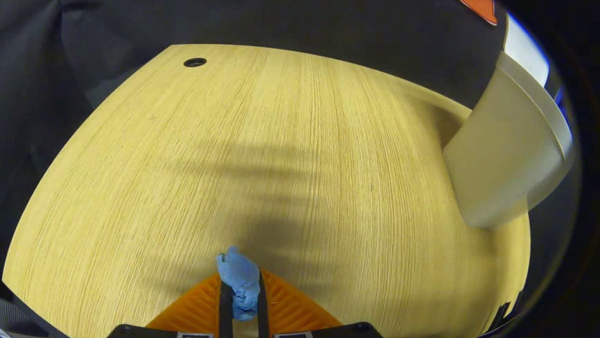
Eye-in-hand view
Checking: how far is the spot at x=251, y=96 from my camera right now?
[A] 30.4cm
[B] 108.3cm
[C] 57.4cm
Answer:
A
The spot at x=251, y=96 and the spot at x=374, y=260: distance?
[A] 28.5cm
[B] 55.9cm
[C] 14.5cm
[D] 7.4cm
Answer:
A
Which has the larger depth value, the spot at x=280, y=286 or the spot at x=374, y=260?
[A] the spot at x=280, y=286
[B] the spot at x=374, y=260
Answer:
B
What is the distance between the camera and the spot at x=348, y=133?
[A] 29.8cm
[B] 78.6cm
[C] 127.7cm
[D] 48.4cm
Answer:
A
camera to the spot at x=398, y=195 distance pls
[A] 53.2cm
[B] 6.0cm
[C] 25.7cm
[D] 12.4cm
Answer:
C
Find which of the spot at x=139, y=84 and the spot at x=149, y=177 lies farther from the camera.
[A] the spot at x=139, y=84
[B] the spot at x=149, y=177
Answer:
A
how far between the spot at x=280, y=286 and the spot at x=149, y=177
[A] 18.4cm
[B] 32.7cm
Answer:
A
